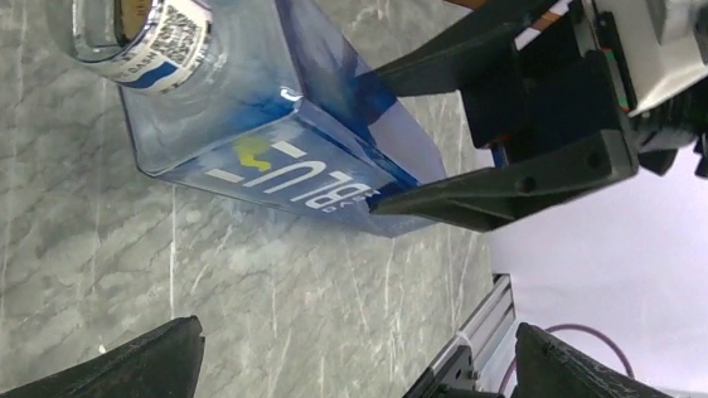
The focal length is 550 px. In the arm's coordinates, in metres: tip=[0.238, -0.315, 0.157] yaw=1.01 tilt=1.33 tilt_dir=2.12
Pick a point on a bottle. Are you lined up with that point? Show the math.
Bottle: pixel (271, 124)
Going straight down, the gripper lands at: (53, 337)
Error right in the picture ≈ -0.008 m, ignoring height (the point only appears right of the landing spot because of the viewpoint)
Error up in the picture ≈ 0.062 m
Picture right, in the arm's axes = (cos(yaw), sin(yaw)) = (cos(1.01), sin(1.01)) = (0.532, 0.847)
Picture up, in the arm's axes = (-sin(yaw), cos(yaw)) = (-0.847, 0.532)
Move = error right × picture right + error up × picture up = -0.008 × (0.532, 0.847) + 0.062 × (-0.847, 0.532) = (-0.057, 0.026) m
Target = tip + move = (0.238, -0.315) + (-0.057, 0.026) = (0.181, -0.289) m
Length of the move = √((-0.057)² + 0.026²) = 0.063 m
Lined up (within 0.02 m)? 0.063 ≥ 0.02, so no
